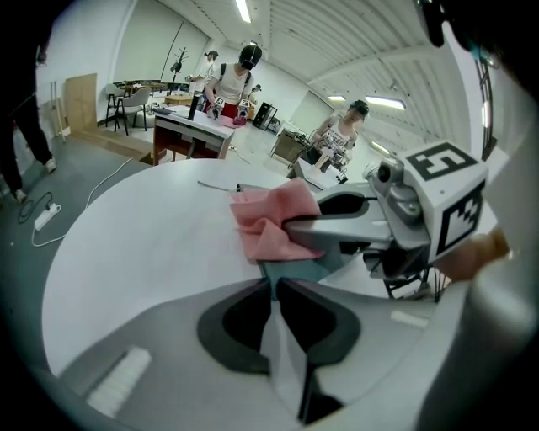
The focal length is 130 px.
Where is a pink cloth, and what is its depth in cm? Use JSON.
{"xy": [261, 211], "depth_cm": 12.9}
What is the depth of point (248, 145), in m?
2.93
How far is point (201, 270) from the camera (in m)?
0.10
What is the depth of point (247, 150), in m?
2.69
